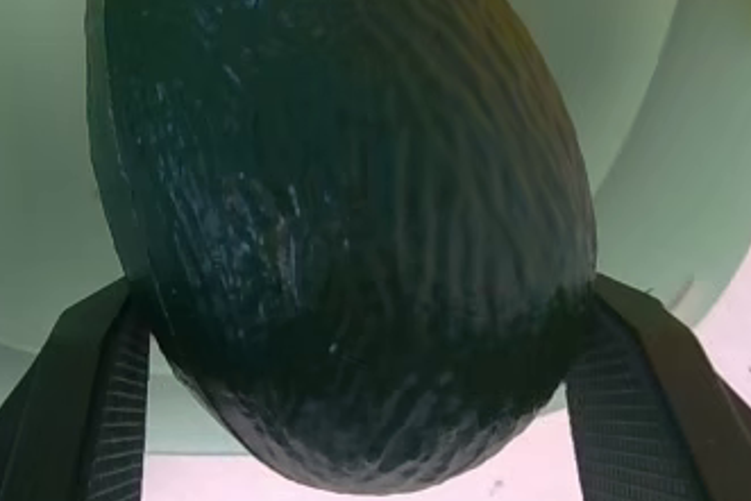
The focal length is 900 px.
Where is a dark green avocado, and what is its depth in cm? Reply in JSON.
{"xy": [343, 177], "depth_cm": 9.0}
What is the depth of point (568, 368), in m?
0.107
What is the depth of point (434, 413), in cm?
9.7
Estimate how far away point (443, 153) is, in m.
0.092
